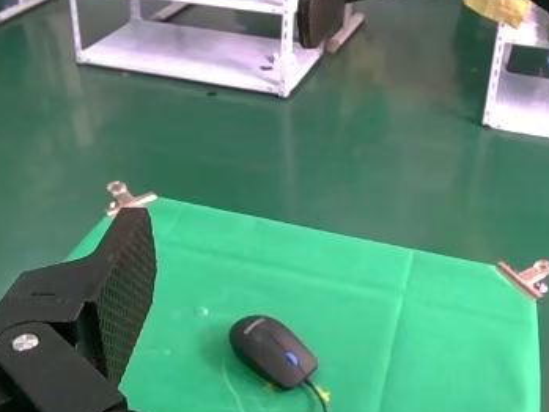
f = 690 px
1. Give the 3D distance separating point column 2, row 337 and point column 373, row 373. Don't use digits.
sixty-three centimetres
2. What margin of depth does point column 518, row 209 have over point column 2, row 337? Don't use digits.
two hundred one centimetres
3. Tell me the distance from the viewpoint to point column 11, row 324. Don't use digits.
twelve centimetres
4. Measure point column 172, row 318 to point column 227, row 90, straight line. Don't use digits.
two hundred ten centimetres
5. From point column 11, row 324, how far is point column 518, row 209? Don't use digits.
two hundred seventeen centimetres
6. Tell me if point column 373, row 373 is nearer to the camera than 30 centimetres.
no
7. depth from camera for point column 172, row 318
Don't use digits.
seventy-eight centimetres
